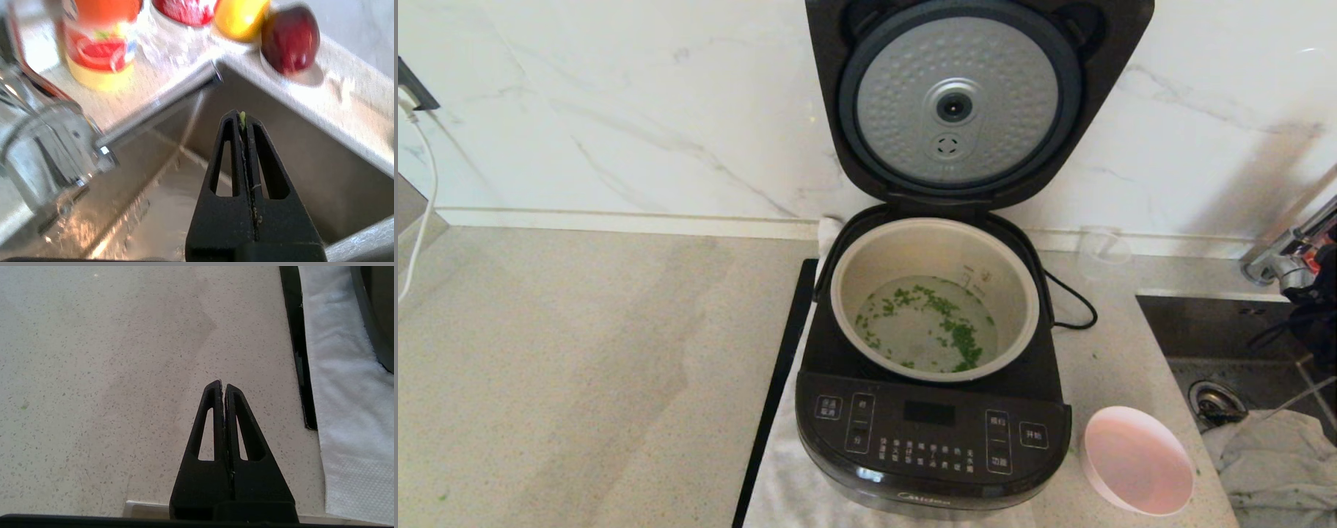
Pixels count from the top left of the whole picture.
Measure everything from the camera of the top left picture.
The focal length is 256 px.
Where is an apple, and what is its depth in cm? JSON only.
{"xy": [290, 38], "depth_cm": 33.9}
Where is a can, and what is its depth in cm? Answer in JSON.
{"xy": [98, 40], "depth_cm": 20.3}
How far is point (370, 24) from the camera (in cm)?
38.1
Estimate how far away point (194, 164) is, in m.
0.527
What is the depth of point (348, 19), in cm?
38.7
